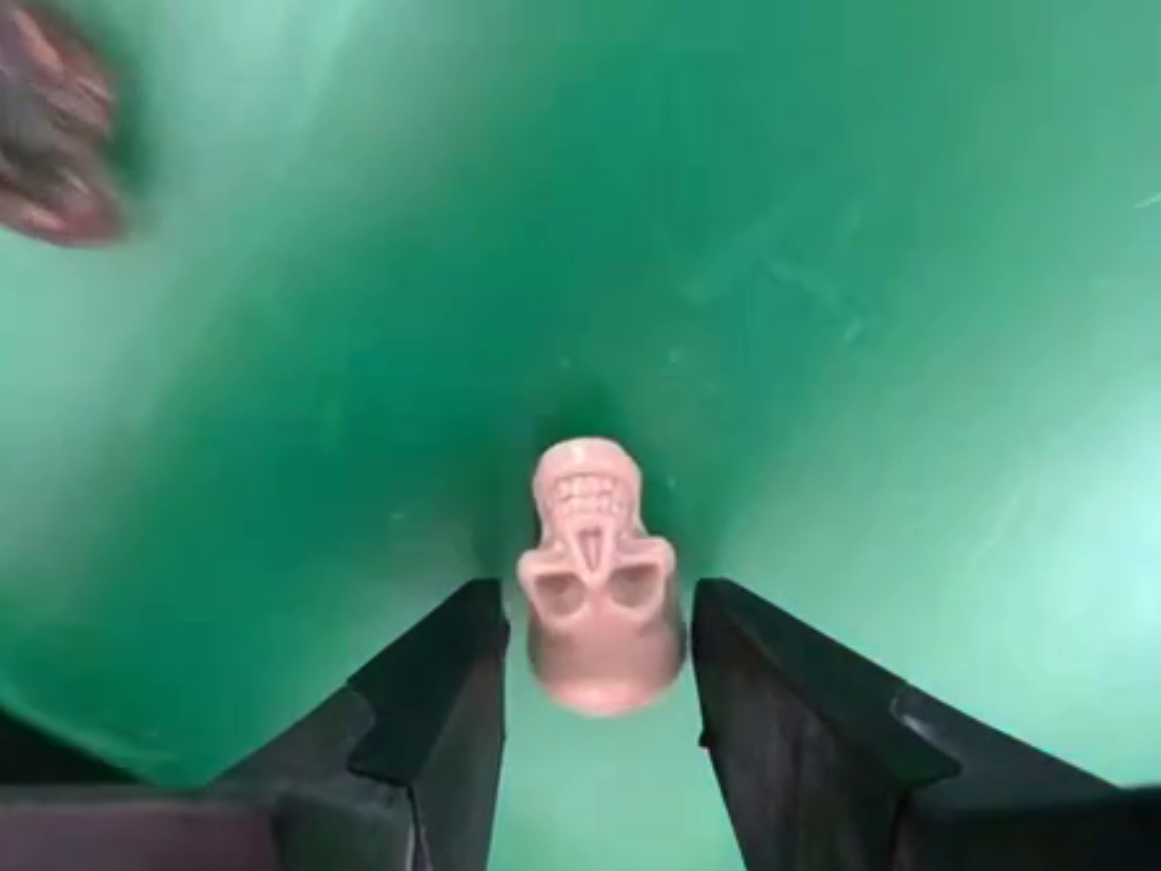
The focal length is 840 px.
Operator: Length of the cream-white skull trinket (longest side), in centimetres? Roughly is fine.
Robot: roughly 4 cm
Operator: From the camera, how far is the cream-white skull trinket, in centimetres? Roughly is fine.
Robot: roughly 10 cm
Operator: How wide is the cream-white skull trinket, so I know how far to open the claw, in centimetres? Roughly is fine.
Robot: roughly 2 cm
